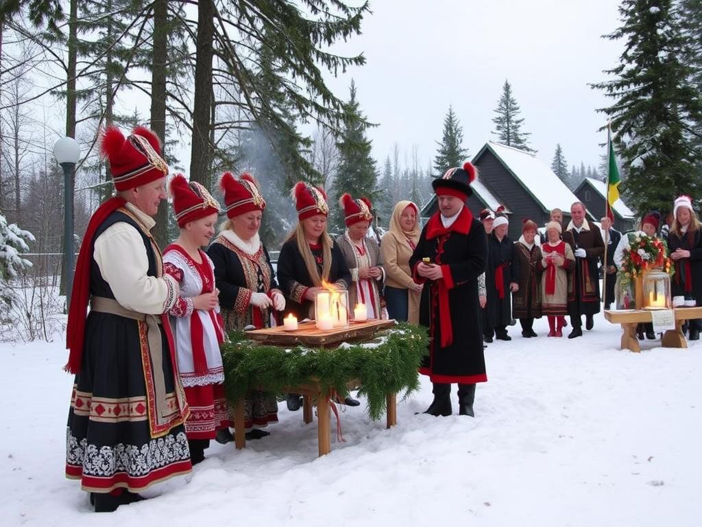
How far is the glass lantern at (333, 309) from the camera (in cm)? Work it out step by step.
Endpoints: (330, 288), (330, 329)
Physical size ≈ 31.3 cm
Size in pixels = 329 - 288 = 41 px
Focal length ≈ 570 px
Depth = focal length × physical size / size in pixels = 570 × 31.3 / 41 = 435.1 cm
